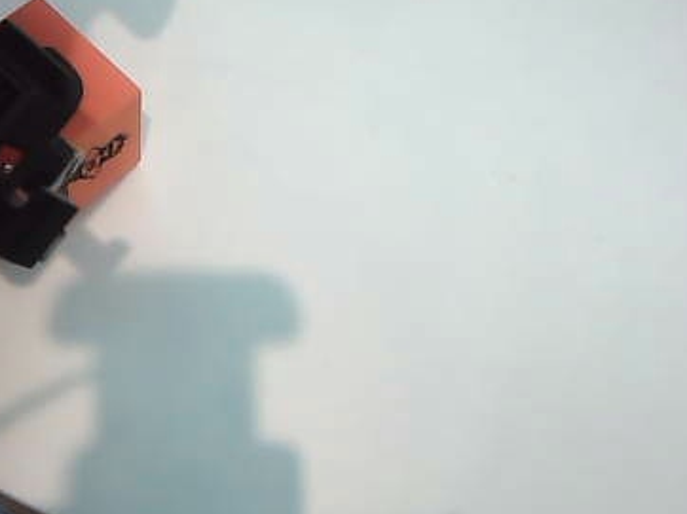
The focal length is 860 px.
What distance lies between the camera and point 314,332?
334mm

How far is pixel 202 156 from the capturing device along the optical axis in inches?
13.35

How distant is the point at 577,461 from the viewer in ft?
1.12

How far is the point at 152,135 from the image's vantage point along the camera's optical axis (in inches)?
13.28

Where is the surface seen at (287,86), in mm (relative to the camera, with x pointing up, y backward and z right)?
(69, -350, -23)

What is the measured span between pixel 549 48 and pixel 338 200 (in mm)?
112

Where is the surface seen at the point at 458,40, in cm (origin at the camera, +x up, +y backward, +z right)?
(9.0, -36.6, 4.7)

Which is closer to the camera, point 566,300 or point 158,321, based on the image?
point 158,321

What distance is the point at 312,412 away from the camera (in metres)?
0.33

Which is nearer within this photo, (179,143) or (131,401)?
(131,401)

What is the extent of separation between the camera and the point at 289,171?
0.34 m

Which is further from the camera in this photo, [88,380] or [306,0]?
[306,0]

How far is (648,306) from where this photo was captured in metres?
0.36

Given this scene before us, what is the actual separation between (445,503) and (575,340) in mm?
83

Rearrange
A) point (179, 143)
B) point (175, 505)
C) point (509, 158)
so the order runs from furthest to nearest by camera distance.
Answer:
point (509, 158) > point (179, 143) > point (175, 505)

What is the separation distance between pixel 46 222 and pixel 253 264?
0.532 ft

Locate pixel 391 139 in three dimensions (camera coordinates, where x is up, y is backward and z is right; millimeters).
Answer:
(48, -353, 19)

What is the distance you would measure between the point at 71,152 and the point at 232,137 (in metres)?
0.09

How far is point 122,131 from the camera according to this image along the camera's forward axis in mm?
297

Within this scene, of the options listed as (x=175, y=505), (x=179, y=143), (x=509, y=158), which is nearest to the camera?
(x=175, y=505)

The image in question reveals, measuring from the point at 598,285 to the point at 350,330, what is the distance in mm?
103

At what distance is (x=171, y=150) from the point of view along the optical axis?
1.108 ft

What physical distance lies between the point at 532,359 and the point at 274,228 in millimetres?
114
